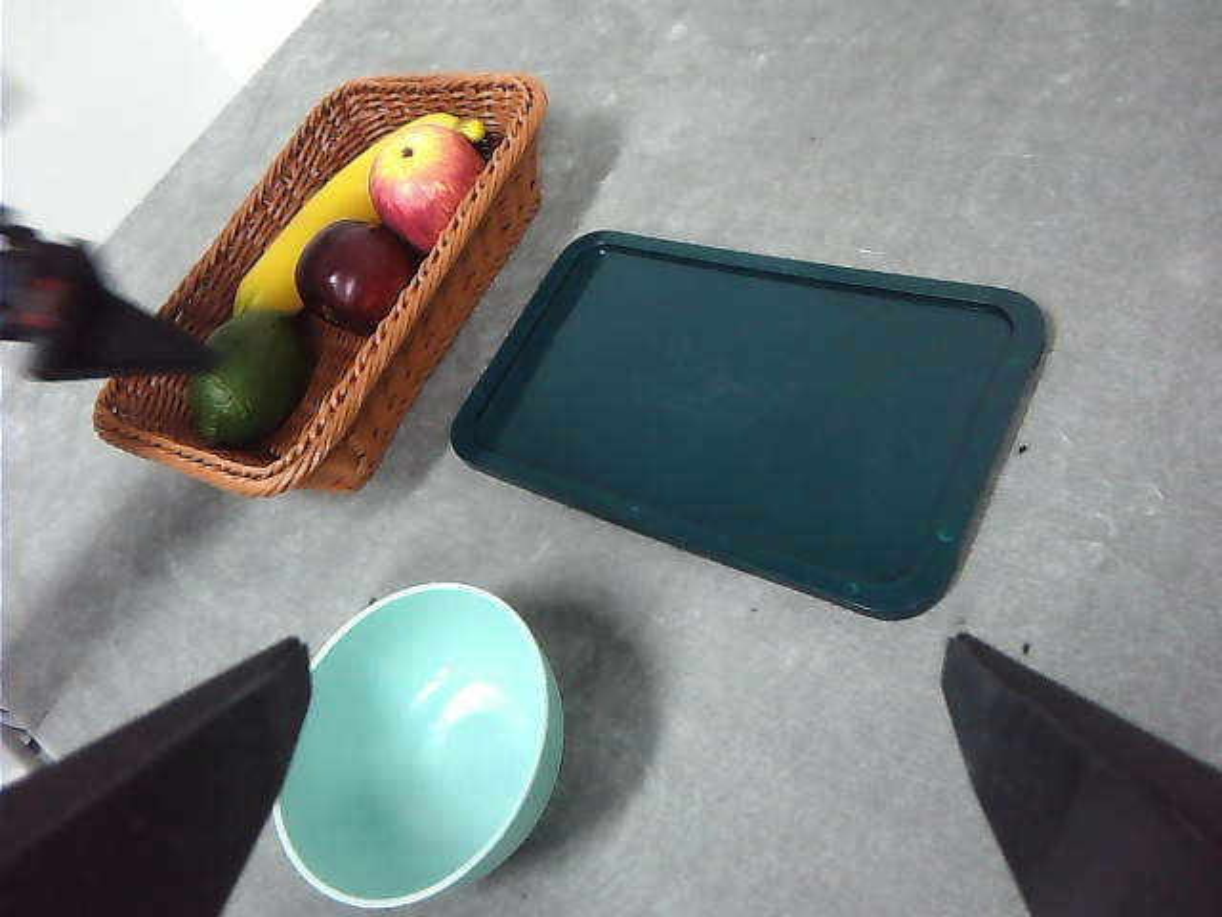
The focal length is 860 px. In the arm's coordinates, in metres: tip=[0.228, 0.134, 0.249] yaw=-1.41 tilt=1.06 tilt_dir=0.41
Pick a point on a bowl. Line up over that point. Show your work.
Bowl: pixel (432, 747)
Where the gripper would land: (889, 914)
Offset right in the image ≈ -0.183 m
Offset up in the image ≈ 0.073 m
Image right, in the arm's axes = (cos(yaw), sin(yaw)) = (cos(-1.41), sin(-1.41)) = (0.160, -0.987)
Image up, in the arm's axes = (-sin(yaw), cos(yaw)) = (0.987, 0.160)
Move = offset right × image right + offset up × image up = -0.183 × (0.160, -0.987) + 0.073 × (0.987, 0.160) = (0.043, 0.192) m
Goal = tip + move = (0.228, 0.134) + (0.043, 0.192) = (0.271, 0.326) m
Distance to move = √(0.043² + 0.192²) = 0.197 m
Lined up already (within 0.02 m)? 0.197 ≥ 0.02, so no
